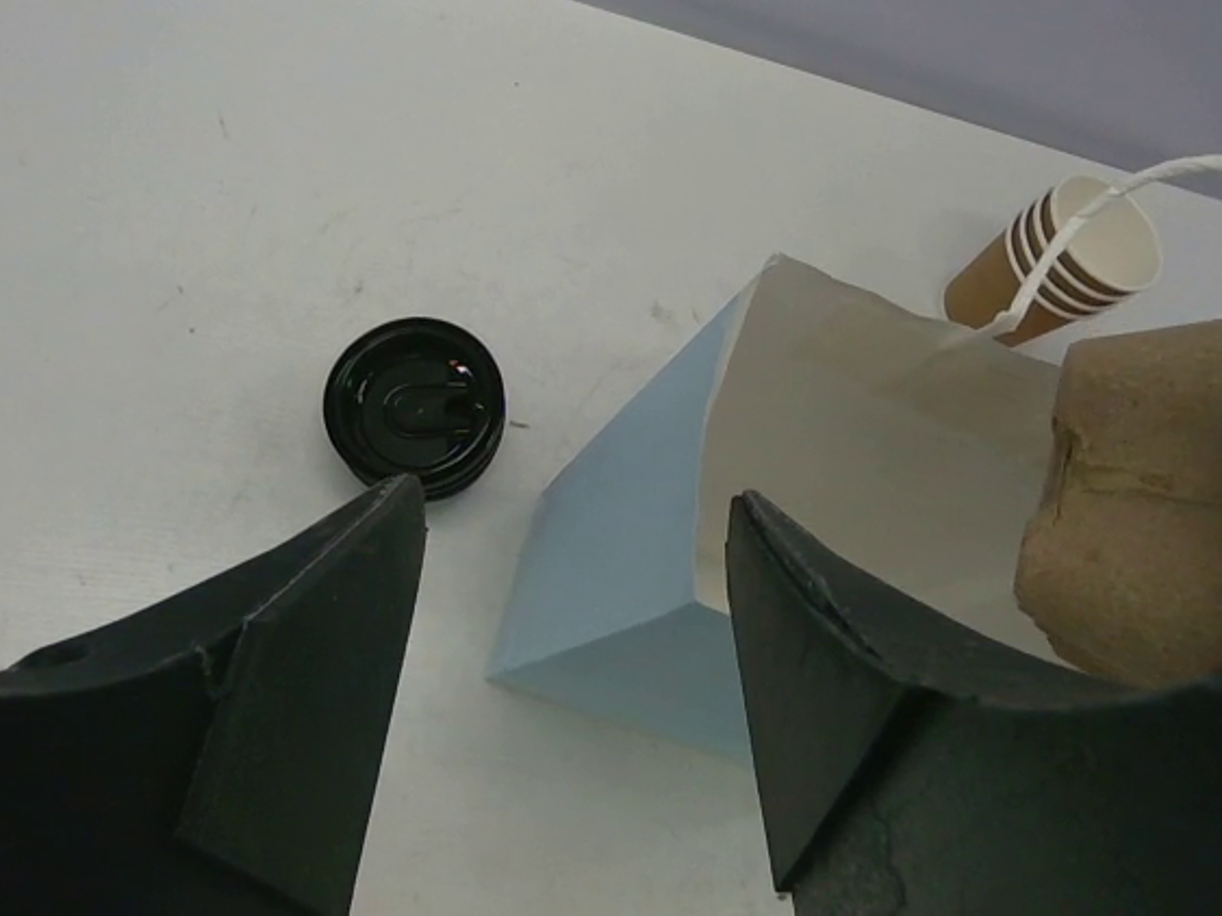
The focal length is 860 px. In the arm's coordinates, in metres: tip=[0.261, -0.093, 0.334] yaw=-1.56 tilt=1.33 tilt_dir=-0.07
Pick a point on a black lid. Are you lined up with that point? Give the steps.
Black lid: pixel (415, 409)
Going straight down, the gripper lands at: (385, 691)
Gap right in the picture ~ -0.006 m, ignoring height (the point only appears right of the landing spot because of the viewpoint)
Gap up in the picture ~ 0.134 m
Picture right, in the arm's axes = (cos(yaw), sin(yaw)) = (cos(-1.56), sin(-1.56)) = (0.011, -1.000)
Picture up, in the arm's axes = (-sin(yaw), cos(yaw)) = (1.000, 0.011)
Move = gap right * picture right + gap up * picture up = -0.006 * (0.011, -1.000) + 0.134 * (1.000, 0.011) = (0.134, 0.007) m
Target = tip + move = (0.261, -0.093) + (0.134, 0.007) = (0.395, -0.086) m
Length of the move = sqrt(0.134**2 + 0.007**2) = 0.134 m
Lined up (within 0.02 m)? 0.134 >= 0.02, so no
